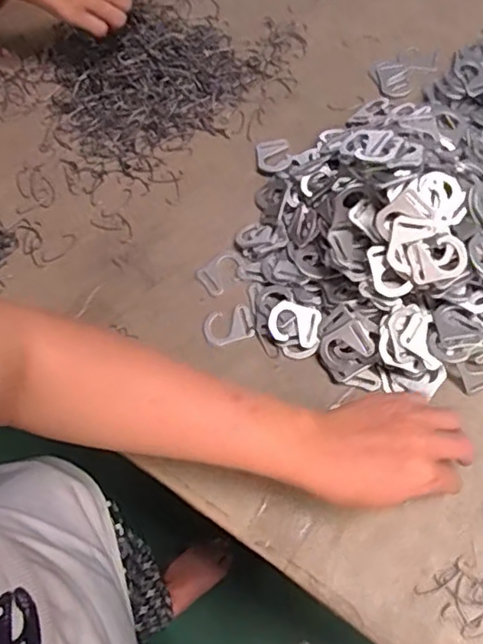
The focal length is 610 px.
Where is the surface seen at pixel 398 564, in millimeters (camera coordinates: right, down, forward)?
(122, 187, 466)

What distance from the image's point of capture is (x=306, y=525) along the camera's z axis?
489mm

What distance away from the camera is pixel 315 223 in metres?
0.55

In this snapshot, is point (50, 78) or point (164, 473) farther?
point (50, 78)

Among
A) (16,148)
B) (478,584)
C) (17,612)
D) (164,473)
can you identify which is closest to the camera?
(17,612)

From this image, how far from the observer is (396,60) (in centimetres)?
65.0

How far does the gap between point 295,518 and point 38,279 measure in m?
0.33

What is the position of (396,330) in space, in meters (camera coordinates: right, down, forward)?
(0.131, 0.007, 0.501)

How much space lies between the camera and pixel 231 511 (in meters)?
0.50

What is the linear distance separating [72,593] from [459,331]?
343mm

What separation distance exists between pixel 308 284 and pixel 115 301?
0.587 ft

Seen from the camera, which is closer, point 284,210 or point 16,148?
point 284,210

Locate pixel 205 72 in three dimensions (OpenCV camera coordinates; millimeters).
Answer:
(-37, -272, 671)

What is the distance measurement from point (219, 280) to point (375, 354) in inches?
6.44

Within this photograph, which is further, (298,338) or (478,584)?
(298,338)

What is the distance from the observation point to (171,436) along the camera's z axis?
1.332 ft

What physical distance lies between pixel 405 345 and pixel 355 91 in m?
0.31

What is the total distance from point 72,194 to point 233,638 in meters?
0.88

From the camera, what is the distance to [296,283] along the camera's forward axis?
21.51 inches

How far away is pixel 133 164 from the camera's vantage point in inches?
25.28

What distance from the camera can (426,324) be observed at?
0.50 meters

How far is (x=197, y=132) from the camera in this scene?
2.149 ft

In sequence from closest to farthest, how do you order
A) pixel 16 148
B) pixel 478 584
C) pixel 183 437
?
pixel 183 437 → pixel 478 584 → pixel 16 148
